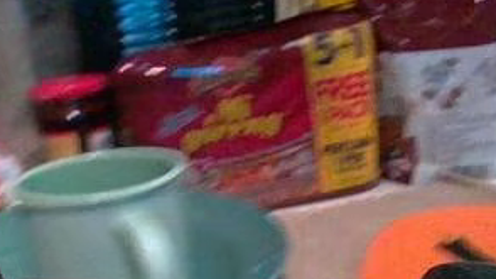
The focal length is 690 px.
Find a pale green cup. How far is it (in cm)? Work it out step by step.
Position in the image: (103, 212)
Opposite edges: (31, 238), (186, 231)
Size in pixels = √((186 - 31)² + (238 - 231)²) = 155 px
True size ≈ 7.0 cm
Depth = focal length · true size / size in pixels = 690 · 7.0 / 155 = 31.2 cm
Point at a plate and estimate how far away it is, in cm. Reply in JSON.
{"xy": [238, 244], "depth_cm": 37.6}
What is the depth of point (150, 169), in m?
0.34
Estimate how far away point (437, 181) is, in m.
0.48
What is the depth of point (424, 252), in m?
0.36
